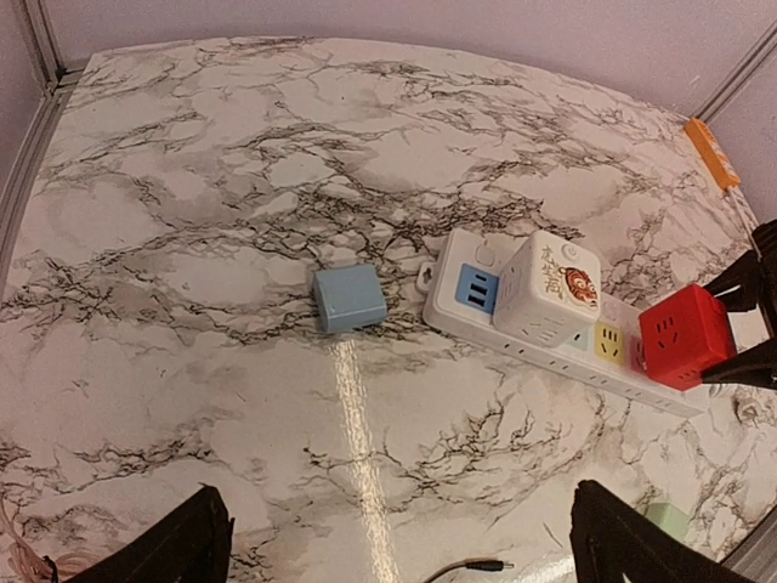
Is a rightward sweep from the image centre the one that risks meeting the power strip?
yes
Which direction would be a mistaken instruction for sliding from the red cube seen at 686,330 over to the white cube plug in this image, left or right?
right
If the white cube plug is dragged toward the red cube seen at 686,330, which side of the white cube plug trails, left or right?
left
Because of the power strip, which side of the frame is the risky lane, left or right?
right
